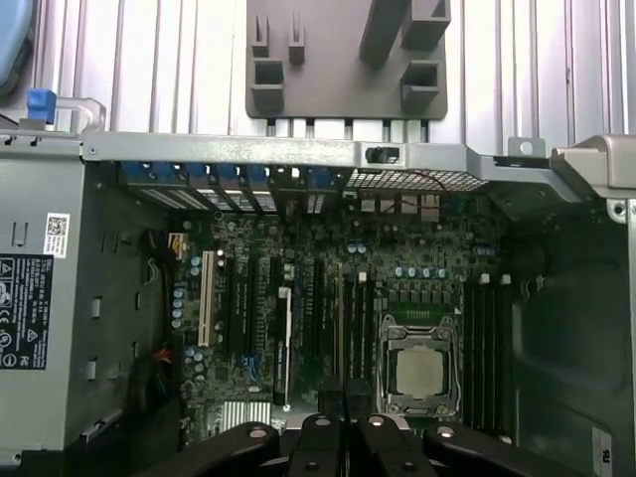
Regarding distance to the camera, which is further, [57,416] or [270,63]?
[270,63]

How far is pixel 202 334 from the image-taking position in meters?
0.350

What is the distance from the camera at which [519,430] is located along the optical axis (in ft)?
1.178

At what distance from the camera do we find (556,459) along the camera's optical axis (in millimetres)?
305

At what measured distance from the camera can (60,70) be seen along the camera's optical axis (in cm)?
39.8

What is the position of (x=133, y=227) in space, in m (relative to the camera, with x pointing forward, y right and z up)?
(0.294, -0.137, 0.013)

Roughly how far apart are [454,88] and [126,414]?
1.389 feet

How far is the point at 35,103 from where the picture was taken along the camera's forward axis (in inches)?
9.08

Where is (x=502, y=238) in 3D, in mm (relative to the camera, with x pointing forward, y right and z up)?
(382, 181, 5)

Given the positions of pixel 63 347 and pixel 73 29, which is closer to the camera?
pixel 63 347

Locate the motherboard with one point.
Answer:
(297, 298)

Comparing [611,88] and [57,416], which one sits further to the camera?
[611,88]

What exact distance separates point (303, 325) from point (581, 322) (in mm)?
222

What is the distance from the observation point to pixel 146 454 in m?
0.269

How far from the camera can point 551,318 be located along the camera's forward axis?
31.8cm

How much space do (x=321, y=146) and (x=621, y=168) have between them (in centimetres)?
18.2

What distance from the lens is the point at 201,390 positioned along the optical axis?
1.181 ft

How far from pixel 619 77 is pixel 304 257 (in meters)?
0.394
